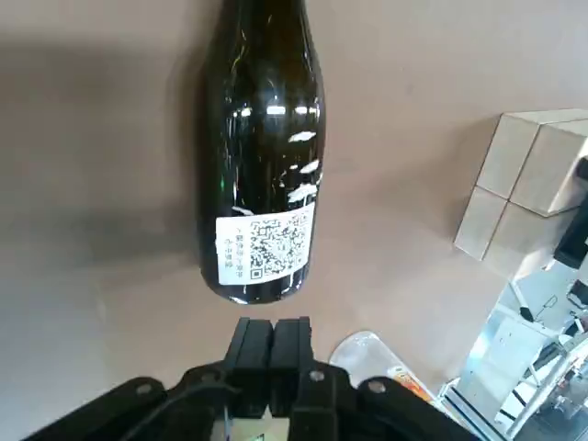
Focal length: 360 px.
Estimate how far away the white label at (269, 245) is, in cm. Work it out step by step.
True span ≈ 6.3 cm
Opposite edges: (217, 254), (309, 239)
Span in the image = sqrt((309 - 217)^2 + (254 - 239)^2) = 93 px
Depth = focal length * true span / span in the image = 360 * 6.3 / 93 = 24.4 cm
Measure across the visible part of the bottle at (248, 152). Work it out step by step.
True span ≈ 7.7 cm
Opposite edges: (196, 152), (322, 152)
Span in the image = 322 - 196 = 126 px
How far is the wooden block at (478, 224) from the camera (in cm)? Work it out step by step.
True span ≈ 9.5 cm
Opposite edges: (467, 253), (491, 193)
Span in the image = sqrt((491 - 467)^2 + (253 - 193)^2) = 65 px
Depth = focal length * true span / span in the image = 360 * 9.5 / 65 = 52.6 cm
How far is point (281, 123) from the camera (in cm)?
19.6
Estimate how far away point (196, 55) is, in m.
0.228
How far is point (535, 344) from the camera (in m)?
2.180
